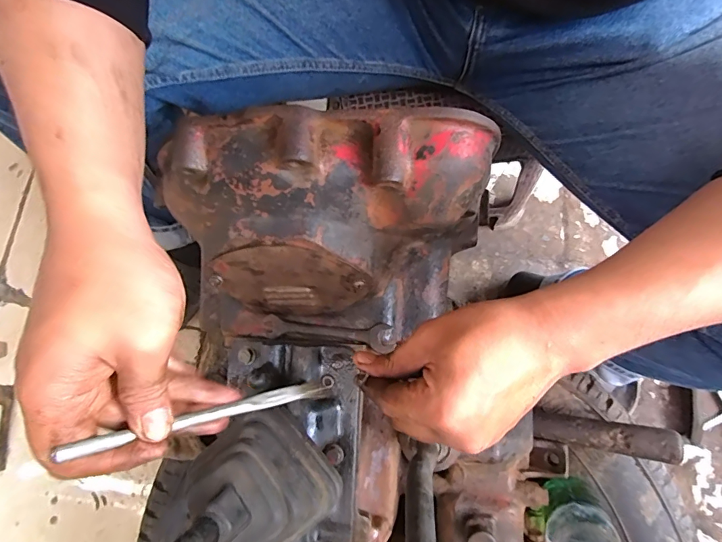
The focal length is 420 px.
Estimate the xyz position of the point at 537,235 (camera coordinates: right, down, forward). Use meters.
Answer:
(0.318, -0.063, 0.764)

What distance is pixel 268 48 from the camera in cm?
37.0

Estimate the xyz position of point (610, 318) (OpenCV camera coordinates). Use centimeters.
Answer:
(14.2, 2.7, 24.0)

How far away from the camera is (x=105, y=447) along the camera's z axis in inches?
8.37

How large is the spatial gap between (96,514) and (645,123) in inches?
34.41

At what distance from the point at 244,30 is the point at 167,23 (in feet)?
0.198

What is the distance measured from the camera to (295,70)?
39.5cm

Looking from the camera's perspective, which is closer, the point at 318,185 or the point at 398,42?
the point at 318,185

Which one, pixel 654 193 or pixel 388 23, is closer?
pixel 654 193

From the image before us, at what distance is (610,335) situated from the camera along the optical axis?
245 mm

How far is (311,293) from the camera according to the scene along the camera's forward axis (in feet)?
1.311

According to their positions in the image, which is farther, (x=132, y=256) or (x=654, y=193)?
(x=654, y=193)

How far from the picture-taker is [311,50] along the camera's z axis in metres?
0.386

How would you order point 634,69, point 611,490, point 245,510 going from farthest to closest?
point 611,490, point 634,69, point 245,510

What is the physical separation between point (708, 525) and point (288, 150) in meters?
0.817

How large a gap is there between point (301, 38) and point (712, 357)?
438 millimetres

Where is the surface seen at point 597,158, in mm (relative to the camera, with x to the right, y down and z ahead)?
(207, -98, 371)

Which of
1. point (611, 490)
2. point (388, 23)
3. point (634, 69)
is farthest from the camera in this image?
point (611, 490)

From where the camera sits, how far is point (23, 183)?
2.698 feet

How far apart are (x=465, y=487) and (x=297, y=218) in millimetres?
321

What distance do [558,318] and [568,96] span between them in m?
0.228

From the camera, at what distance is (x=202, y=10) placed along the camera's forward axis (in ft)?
1.075

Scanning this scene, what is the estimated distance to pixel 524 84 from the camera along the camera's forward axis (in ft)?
1.284
